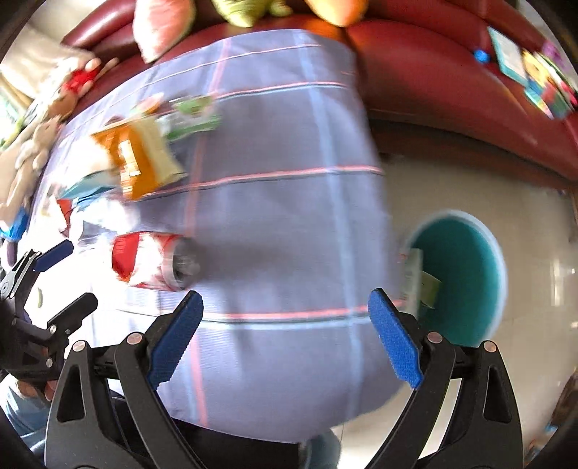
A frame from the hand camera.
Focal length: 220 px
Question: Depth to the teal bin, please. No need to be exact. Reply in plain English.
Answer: Measured from the camera, the teal bin is 32cm away.

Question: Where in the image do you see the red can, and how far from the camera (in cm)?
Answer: 151,261, 17cm

